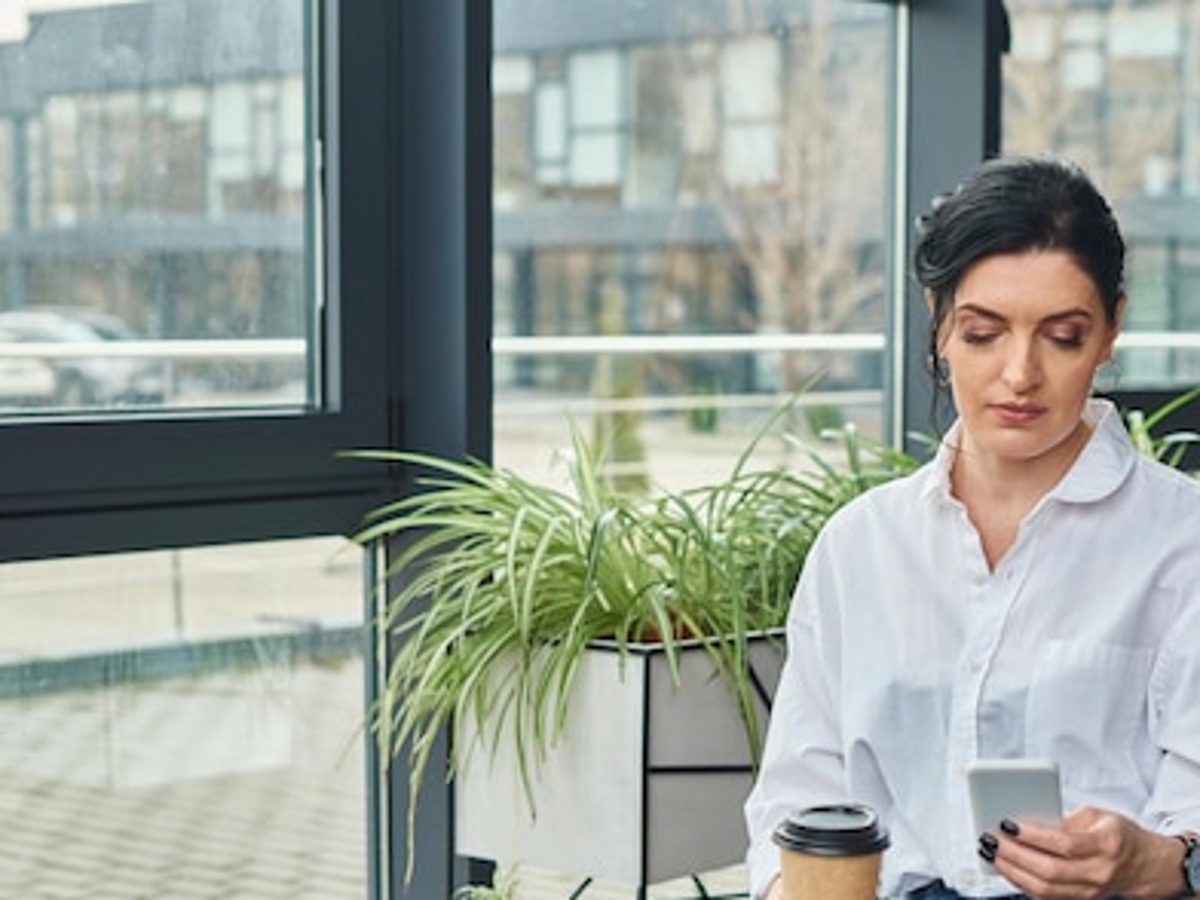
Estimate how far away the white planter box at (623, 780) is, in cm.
279.7
